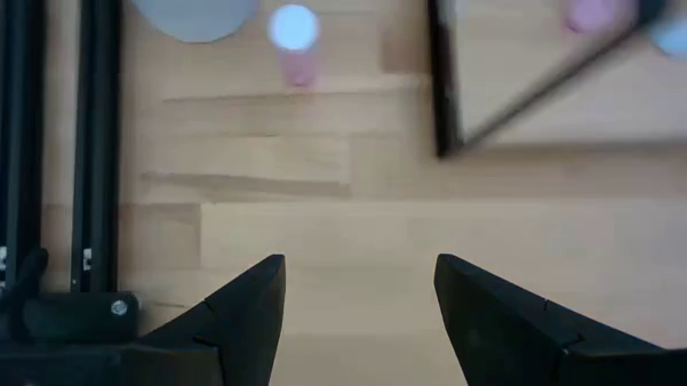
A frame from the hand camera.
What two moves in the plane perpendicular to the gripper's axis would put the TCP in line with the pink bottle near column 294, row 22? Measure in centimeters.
left by 2.8, up by 8.4

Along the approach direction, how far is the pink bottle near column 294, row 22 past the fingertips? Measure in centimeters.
14.0

